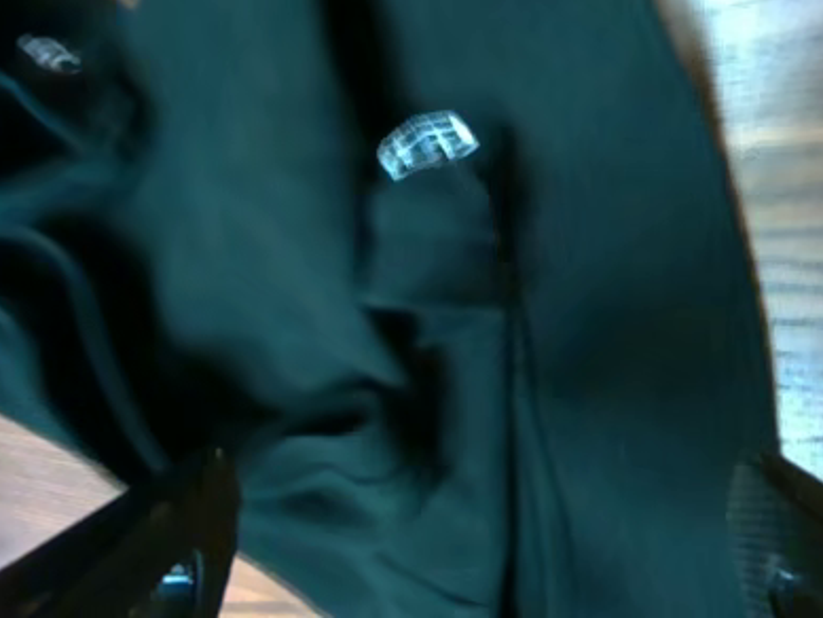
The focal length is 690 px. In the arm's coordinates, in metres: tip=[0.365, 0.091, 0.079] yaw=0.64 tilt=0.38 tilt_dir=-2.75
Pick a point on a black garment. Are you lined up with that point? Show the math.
Black garment: pixel (130, 257)
Spot straight below the gripper: (597, 289)
Error right in the image ≈ -0.112 m
Error up in the image ≈ 0.001 m
Image right, in the arm's axes = (cos(yaw), sin(yaw)) = (cos(0.64), sin(0.64)) = (0.802, 0.597)
Image up, in the arm's axes = (-sin(yaw), cos(yaw)) = (-0.597, 0.802)
Move = error right * image right + error up * image up = -0.112 * (0.802, 0.597) + 0.001 * (-0.597, 0.802) = (-0.090, -0.066) m
Target = tip + move = (0.365, 0.091) + (-0.090, -0.066) = (0.275, 0.025) m
Length of the move = sqrt((-0.090)^2 + (-0.066)^2) = 0.112 m
Lined up (within 0.02 m)? 0.112 >= 0.02, so no
